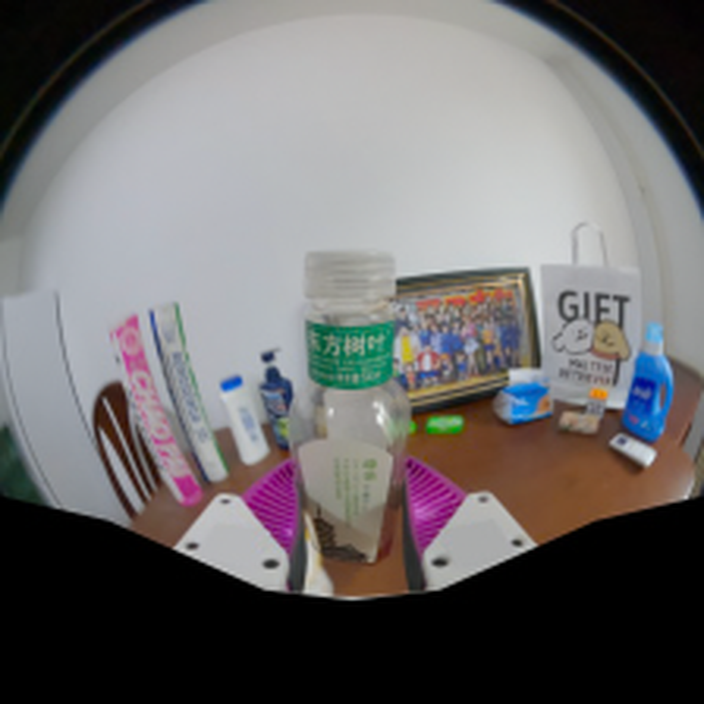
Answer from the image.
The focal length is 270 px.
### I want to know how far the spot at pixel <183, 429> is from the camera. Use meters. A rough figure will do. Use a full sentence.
From where the picture was taken, the spot at pixel <183, 429> is about 0.47 meters away.

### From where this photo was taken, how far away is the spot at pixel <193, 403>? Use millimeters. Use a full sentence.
The camera is separated from the spot at pixel <193, 403> by 472 millimeters.

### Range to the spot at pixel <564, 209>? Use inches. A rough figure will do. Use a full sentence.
The range from the camera to the spot at pixel <564, 209> is 26 inches.

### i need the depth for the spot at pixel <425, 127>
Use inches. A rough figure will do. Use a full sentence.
The camera sees the spot at pixel <425, 127> at a depth of 24 inches.

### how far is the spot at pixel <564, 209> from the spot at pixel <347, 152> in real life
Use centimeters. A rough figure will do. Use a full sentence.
The vector from the spot at pixel <347, 152> to the spot at pixel <564, 209> has a length of 80 centimeters.

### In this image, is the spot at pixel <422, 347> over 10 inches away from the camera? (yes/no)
Yes

